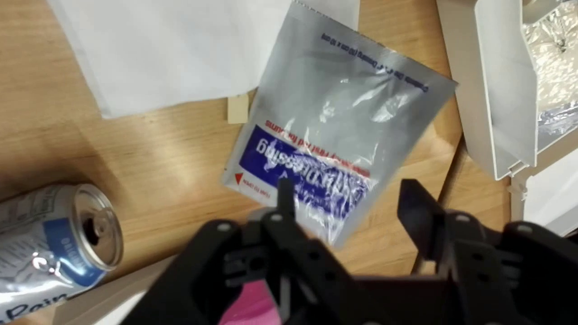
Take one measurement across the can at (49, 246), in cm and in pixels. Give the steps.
True size: about 6.4 cm
Opposite edges: (29, 192), (68, 298)
Apparent size = sqrt((68 - 29)^2 + (298 - 192)^2) = 113 px
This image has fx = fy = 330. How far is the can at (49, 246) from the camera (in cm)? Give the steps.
Distance from the camera = focal length * true size / apparent size = 330 * 6.4 / 113 = 18.7 cm
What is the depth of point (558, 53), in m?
0.25
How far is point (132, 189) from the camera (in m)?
0.23
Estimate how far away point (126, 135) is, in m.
0.21
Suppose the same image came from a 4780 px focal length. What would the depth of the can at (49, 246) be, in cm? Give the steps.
Distance from the camera = focal length * true size / apparent size = 4780 * 6.4 / 113 = 270.7 cm
